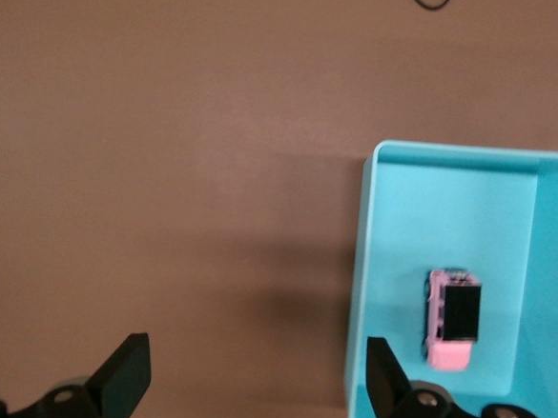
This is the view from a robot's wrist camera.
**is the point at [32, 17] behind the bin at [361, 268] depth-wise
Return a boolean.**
True

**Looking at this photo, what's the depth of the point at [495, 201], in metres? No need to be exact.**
Approximately 0.46 m.

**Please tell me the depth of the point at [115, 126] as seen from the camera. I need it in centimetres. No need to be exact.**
That's 47 cm.

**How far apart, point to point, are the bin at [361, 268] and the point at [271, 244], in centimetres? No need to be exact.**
It's about 12 cm.

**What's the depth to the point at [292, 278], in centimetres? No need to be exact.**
It's about 48 cm away.

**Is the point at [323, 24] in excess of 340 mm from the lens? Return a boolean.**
True

